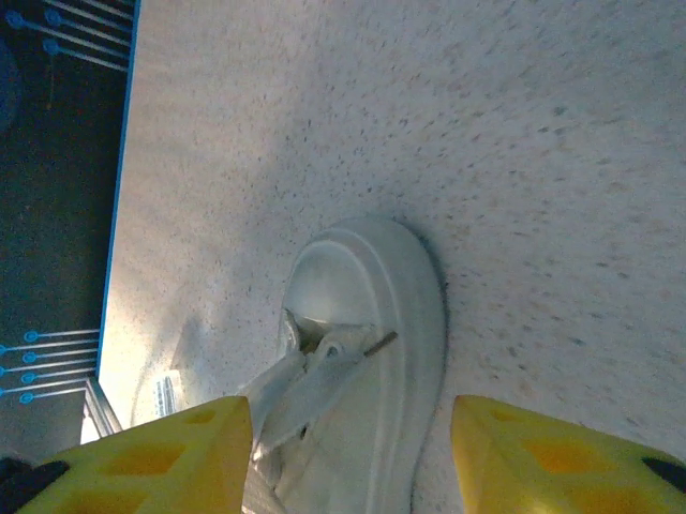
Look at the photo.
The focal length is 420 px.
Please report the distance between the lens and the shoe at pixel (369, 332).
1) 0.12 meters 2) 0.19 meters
2) 0.19 meters
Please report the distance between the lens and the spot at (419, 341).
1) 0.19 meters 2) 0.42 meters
1) 0.19 meters
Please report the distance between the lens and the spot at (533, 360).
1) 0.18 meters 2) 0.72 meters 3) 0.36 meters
1) 0.18 meters
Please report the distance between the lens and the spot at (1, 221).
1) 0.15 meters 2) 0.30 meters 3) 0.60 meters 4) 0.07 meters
3) 0.60 meters
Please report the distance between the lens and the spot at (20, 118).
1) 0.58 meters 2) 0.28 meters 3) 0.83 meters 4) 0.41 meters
1) 0.58 meters
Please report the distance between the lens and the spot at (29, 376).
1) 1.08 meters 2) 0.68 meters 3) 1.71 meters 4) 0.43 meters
2) 0.68 meters
